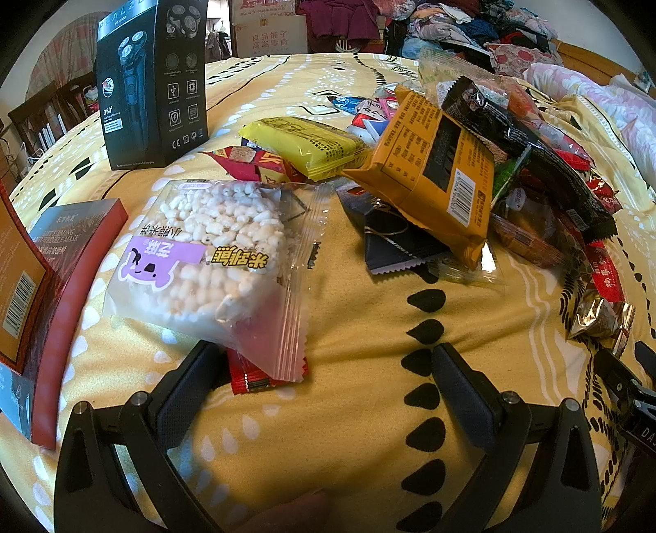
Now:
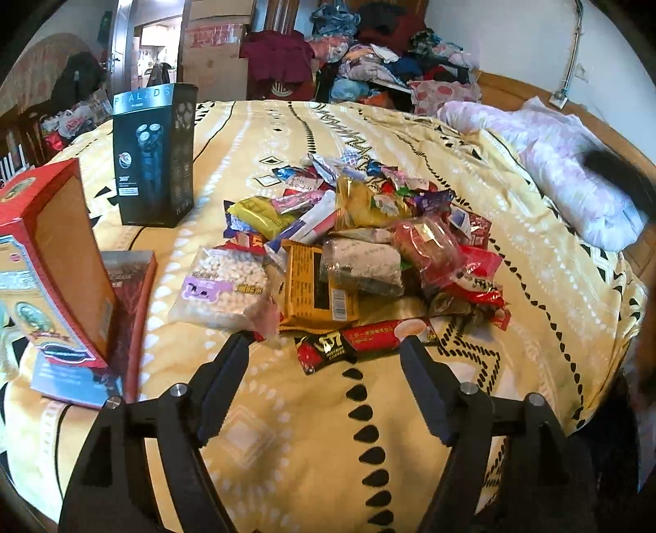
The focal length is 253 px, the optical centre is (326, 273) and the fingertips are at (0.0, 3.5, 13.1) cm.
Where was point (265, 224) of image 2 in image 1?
[297, 145]
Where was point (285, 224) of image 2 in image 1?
[334, 149]
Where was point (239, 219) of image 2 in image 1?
[258, 144]
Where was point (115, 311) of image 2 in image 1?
[42, 292]
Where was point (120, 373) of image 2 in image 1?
[33, 391]
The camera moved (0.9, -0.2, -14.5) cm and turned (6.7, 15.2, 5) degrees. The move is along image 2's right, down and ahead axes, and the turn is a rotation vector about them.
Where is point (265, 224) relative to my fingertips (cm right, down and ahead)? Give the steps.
Match in image 1: (297, 145)
Lens distortion: large, but it mostly cancels out here
With the camera's turn undone = (297, 145) rotated by (-6.7, -15.2, -5) degrees = (218, 179)
Shift in x = 218 - 265 = -47 px
Pixels from centre = 218 - 326 = -108 px
Depth = (focal length * move right - pixels from centre * move ahead) / shift = (253 * 0.9 - (-108) * (-14.5)) / (-47) = (227.7 - 1566) / (-47) = -1338.3 / (-47) = 28.5 cm
Right of the camera ~ -7.2 cm
Down from the camera ~ -5.8 cm
Offset = (right, down, depth) - fingertips = (-7.2, -5.8, 28.5) - (0.0, 3.5, 13.1) = (-7.2, -9.3, 15.4) cm
Is that point where the fingertips would close? no
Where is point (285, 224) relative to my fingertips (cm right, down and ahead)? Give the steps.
Match in image 1: (334, 149)
Lens distortion: too large to triangulate
Depth ~ 29.8 cm
Right of the camera ~ -5.0 cm
Down from the camera ~ -5.8 cm
Offset = (right, down, depth) - fingertips = (-5.0, -5.8, 29.8) - (0.0, 3.5, 13.1) = (-5.0, -9.3, 16.7) cm
Is that point where the fingertips would close? no
